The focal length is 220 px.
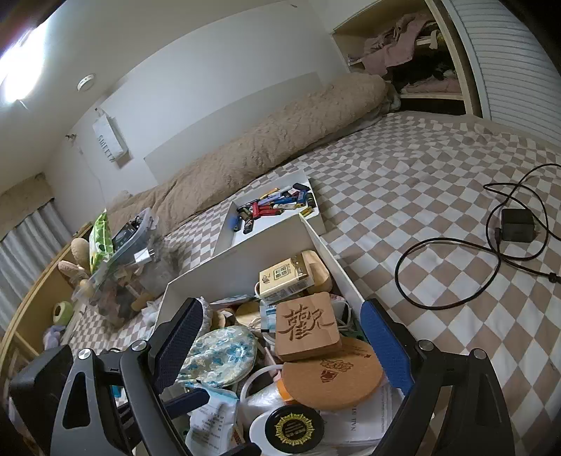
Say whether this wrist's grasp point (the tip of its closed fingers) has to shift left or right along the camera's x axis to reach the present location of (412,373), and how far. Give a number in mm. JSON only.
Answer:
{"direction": "right", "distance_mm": 44}

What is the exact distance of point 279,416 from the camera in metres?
0.134

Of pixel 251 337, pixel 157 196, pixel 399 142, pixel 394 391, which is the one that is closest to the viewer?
pixel 394 391

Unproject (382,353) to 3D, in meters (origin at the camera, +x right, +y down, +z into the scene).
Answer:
(0.045, 0.050, 0.081)

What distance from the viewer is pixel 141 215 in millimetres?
587

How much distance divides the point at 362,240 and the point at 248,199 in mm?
470

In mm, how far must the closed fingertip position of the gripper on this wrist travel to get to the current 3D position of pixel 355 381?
104

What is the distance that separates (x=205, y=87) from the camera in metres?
0.935

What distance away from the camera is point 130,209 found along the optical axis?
96.5 centimetres

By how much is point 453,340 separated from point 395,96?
3.683 ft

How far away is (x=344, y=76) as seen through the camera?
92.5 cm

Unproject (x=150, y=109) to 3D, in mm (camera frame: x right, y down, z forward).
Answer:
(-760, -761, 901)

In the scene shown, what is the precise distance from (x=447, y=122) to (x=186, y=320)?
0.952 meters

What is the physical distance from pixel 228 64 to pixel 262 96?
29.5 centimetres

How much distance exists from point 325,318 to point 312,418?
0.102 meters

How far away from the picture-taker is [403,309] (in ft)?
0.791

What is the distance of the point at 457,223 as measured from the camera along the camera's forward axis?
0.283 metres

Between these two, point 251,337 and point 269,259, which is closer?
point 251,337

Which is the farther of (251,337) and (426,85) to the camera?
(426,85)

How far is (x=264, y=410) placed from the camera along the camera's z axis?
0.161 metres

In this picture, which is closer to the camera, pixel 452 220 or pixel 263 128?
pixel 452 220

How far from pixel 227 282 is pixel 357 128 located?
0.895 metres

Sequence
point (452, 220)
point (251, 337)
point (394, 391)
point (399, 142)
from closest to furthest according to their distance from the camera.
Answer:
point (394, 391)
point (251, 337)
point (452, 220)
point (399, 142)

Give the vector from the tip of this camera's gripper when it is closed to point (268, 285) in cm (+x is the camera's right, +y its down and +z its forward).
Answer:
(-2.0, 2.2, 15.9)

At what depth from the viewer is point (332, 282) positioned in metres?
0.298

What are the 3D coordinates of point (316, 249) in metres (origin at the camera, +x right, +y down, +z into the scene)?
(0.056, 0.014, 0.358)

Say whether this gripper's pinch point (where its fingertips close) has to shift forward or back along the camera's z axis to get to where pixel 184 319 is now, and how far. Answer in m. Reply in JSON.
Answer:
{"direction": "back", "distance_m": 0.038}
